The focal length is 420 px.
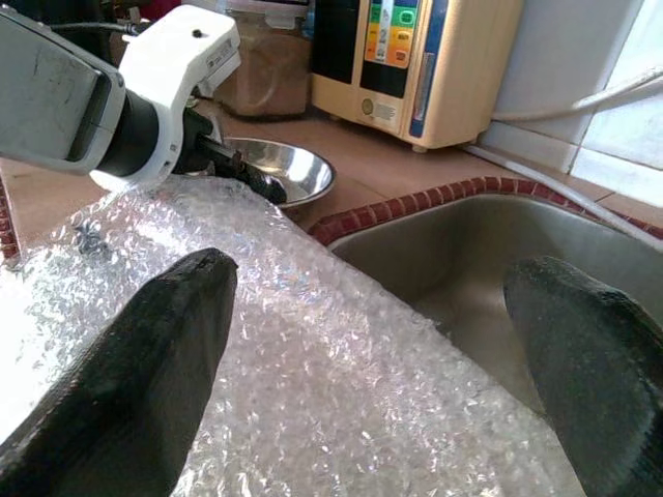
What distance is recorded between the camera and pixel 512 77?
529 millimetres

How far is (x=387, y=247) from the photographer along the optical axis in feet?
1.284

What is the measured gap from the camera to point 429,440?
14.9 cm

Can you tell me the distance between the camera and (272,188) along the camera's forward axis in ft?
1.023

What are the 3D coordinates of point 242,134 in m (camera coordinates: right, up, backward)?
(-0.109, 0.135, -0.511)

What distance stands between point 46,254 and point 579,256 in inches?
18.29

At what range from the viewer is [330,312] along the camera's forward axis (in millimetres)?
195

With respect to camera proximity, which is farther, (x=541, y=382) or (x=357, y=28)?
(x=357, y=28)

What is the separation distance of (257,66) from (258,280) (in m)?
0.392

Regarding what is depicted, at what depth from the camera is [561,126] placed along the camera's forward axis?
1.646 feet

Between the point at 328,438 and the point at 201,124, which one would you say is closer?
the point at 328,438

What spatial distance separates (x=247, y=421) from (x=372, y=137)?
449mm

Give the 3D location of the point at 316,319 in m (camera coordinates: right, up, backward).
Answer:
(-0.007, -0.035, -0.193)

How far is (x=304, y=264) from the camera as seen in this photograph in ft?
0.714

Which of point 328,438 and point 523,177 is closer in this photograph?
point 328,438

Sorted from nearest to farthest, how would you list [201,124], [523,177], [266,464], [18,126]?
[266,464]
[18,126]
[201,124]
[523,177]

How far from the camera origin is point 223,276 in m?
0.092

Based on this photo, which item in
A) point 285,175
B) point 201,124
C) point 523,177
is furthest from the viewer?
point 523,177

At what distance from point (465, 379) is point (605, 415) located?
0.111 metres

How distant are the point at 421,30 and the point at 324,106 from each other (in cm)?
17.5

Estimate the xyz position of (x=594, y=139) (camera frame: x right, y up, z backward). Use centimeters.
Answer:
(30.7, 12.2, -48.0)

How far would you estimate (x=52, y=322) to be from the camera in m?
0.190

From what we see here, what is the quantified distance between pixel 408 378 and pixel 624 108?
45.3 centimetres
